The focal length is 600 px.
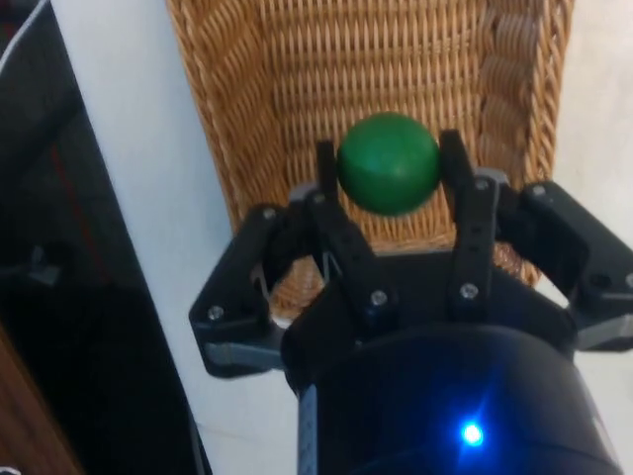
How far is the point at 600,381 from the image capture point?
1.731 feet

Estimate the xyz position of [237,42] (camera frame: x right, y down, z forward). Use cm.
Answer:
(-4.4, -11.2, 33.0)

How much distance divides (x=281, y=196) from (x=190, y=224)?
9.6 cm

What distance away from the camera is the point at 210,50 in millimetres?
309

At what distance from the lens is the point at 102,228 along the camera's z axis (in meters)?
1.51

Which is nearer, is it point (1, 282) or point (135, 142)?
point (135, 142)

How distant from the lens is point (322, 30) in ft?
1.12

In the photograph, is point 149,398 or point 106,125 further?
point 149,398

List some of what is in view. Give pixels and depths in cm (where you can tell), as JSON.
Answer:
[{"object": "green ball", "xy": [389, 161]}, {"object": "wicker basket", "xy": [247, 109], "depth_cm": 35.0}]

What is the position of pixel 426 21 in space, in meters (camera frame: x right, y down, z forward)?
(0.060, -0.125, 0.335)

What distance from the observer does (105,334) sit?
1594mm

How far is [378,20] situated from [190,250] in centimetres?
23.7

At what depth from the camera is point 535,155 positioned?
328 mm

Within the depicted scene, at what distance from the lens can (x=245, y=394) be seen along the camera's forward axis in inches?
23.41

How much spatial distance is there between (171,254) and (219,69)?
0.675ft

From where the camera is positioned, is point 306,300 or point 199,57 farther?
point 306,300

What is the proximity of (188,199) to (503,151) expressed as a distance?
0.746ft

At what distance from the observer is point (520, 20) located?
0.30 m
